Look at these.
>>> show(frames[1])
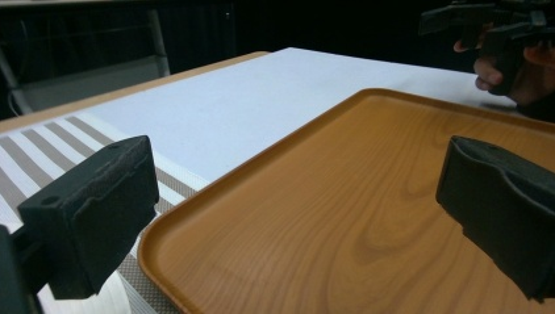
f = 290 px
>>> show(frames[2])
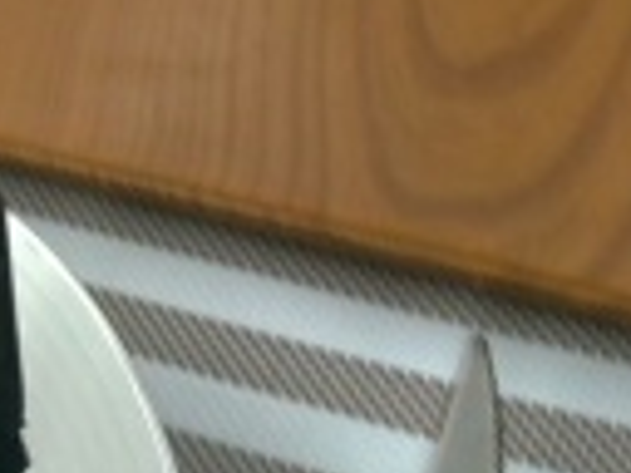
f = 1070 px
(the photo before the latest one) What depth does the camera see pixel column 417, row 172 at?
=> 25.5 cm
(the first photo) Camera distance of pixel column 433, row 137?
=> 31.2 cm
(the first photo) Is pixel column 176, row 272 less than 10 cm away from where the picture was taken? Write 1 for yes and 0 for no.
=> 0
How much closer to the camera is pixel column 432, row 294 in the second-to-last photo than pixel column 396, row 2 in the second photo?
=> 7.3 cm
